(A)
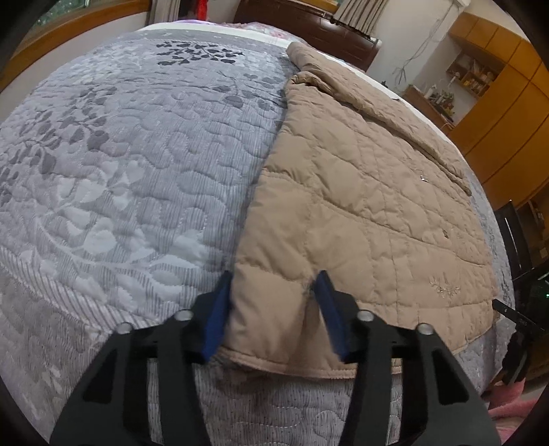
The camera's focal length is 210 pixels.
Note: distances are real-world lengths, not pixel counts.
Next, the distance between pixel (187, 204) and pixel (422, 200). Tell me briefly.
Around 0.240 meters, point to point.
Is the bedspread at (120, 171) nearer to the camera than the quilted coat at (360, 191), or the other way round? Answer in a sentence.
The bedspread is the nearer one.
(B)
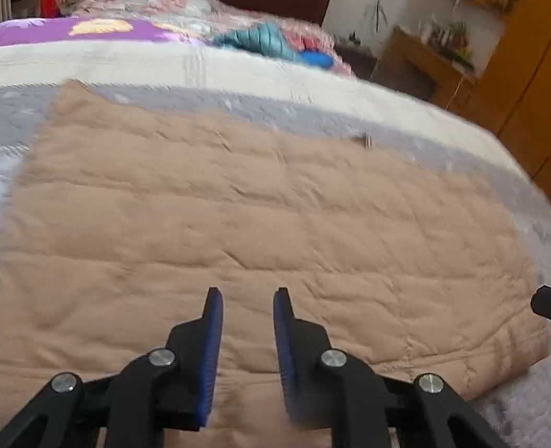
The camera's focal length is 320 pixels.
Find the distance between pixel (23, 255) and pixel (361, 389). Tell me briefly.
Best guess: 0.190 meters.
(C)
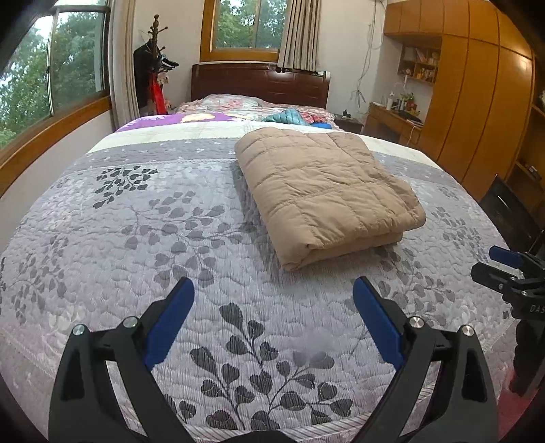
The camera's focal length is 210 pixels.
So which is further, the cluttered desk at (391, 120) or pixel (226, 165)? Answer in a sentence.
The cluttered desk at (391, 120) sits farther back.
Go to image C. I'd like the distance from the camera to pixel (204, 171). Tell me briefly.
Estimated at 0.411 meters.
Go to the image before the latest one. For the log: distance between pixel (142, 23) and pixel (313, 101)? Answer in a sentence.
It comes to 0.692 meters.
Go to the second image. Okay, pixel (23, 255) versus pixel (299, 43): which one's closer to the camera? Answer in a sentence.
Pixel (23, 255) is nearer the lens.
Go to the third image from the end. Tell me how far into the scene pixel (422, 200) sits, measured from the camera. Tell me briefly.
Estimated at 0.201 meters.
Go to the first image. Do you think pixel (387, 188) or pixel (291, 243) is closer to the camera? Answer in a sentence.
The nearer one is pixel (291, 243).
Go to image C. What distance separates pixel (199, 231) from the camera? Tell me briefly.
0.290 meters or so.
